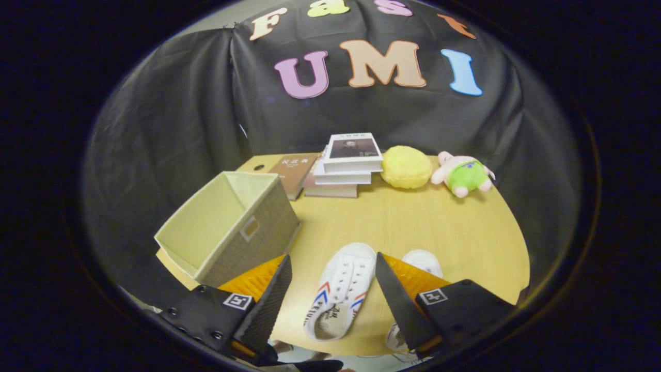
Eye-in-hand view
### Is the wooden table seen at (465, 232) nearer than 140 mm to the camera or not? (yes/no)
no

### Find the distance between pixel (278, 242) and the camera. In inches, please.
13.1 in

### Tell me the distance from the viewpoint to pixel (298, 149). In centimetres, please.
100.6 cm

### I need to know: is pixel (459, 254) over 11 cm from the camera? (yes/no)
yes

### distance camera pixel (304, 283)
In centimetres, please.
28.9 cm

